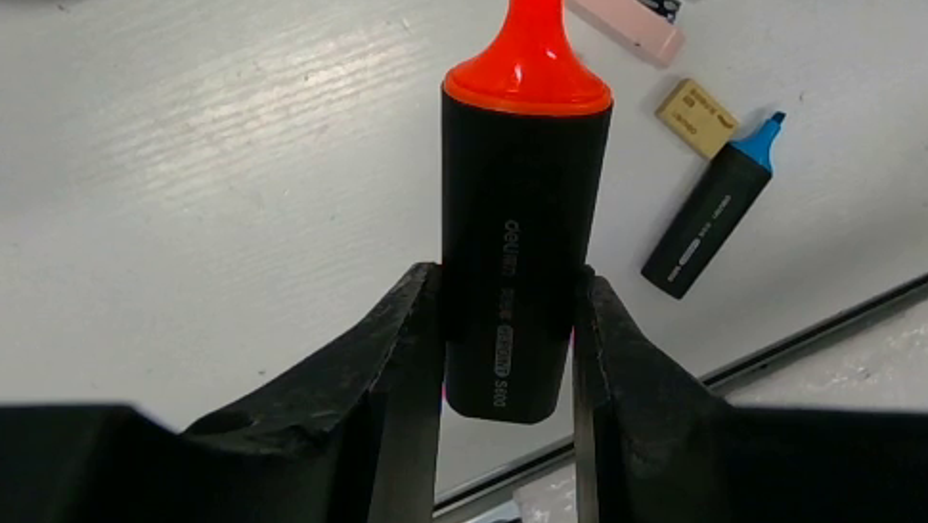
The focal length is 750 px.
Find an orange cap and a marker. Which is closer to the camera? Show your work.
Orange cap: at (530, 71), depth ≈ 11.7 cm
Marker: at (735, 181), depth ≈ 34.4 cm
Depths: 11.7 < 34.4
Closer: orange cap
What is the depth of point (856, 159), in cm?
36.8
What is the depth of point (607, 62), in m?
0.342
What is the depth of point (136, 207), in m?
0.319
